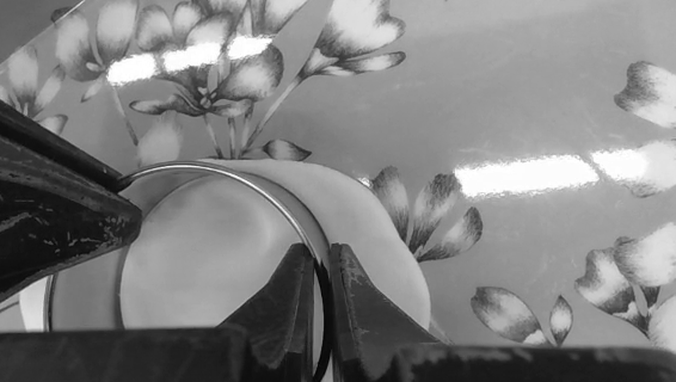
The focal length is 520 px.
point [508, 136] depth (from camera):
15.8 cm.
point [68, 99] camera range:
17.9 cm.
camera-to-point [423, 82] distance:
16.1 cm.
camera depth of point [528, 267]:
15.8 cm.
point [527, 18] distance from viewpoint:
15.7 cm.
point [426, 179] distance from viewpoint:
16.2 cm.
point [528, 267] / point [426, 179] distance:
4.0 cm.
